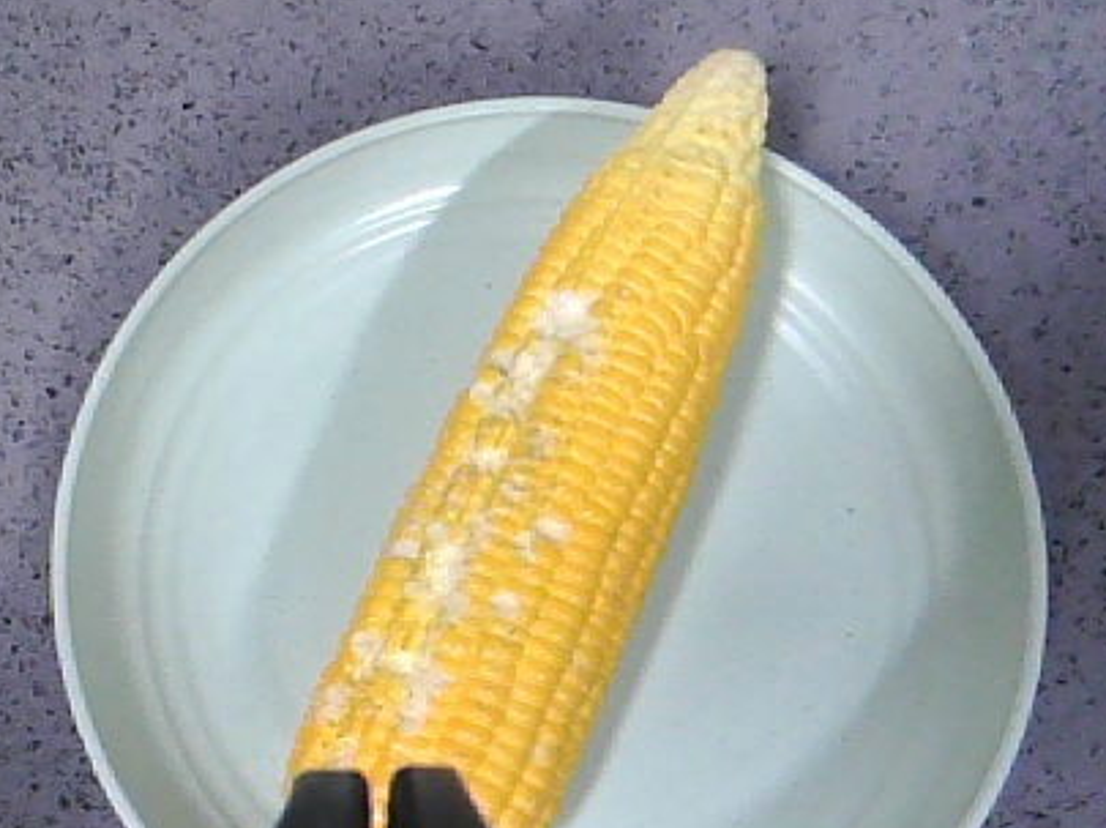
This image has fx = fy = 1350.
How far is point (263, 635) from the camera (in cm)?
27.9
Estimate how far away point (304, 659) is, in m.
0.281
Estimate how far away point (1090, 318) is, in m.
0.304
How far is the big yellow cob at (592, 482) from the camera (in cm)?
25.5
